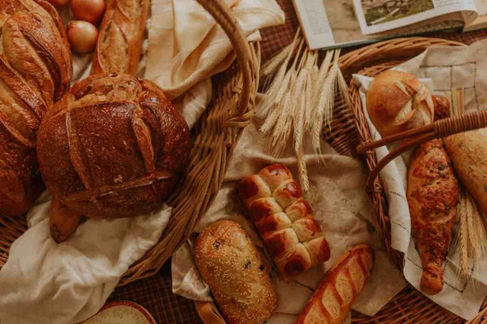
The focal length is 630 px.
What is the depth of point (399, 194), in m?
1.085
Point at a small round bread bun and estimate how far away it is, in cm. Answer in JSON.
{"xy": [399, 103], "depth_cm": 107.6}
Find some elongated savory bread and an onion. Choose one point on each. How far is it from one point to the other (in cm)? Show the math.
Elongated savory bread: pixel (432, 209), depth ≈ 107.8 cm
Onion: pixel (82, 36), depth ≈ 115.5 cm
Offset across the image ≈ 68.8 cm
Depth offset = 115.5 - 107.8 = 7.7 cm
Distance = √(offset across the image² + depth offset²) = √(68.8² + 7.7²) = 69.2 cm
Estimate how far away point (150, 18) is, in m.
1.188
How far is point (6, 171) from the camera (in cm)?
103.2
